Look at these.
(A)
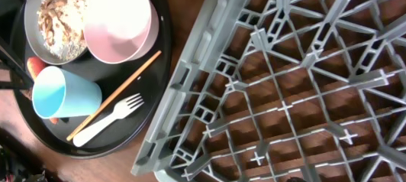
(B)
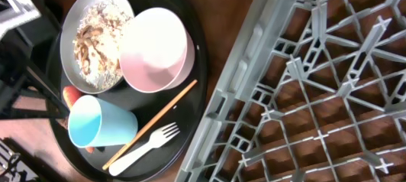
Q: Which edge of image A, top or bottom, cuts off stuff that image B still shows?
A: top
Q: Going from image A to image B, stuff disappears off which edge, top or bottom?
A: bottom
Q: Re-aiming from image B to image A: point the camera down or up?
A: down
